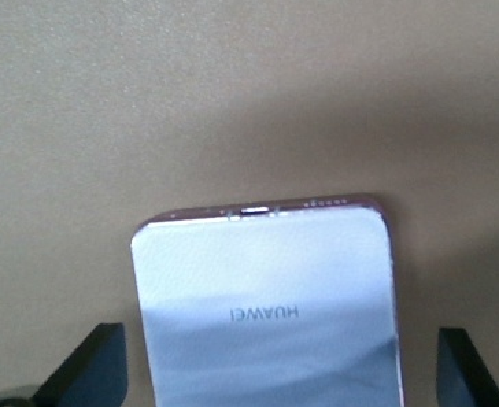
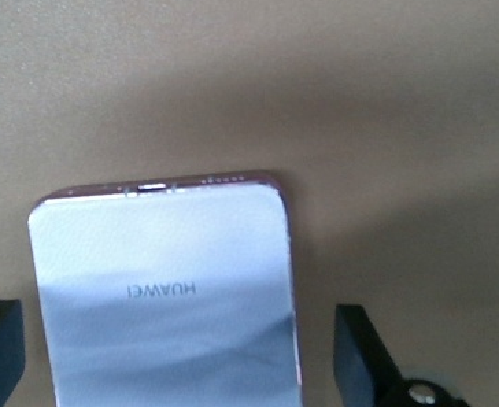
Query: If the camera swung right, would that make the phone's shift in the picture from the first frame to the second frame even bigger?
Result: yes
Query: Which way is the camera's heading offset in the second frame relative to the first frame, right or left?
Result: right
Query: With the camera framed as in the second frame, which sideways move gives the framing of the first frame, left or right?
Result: left
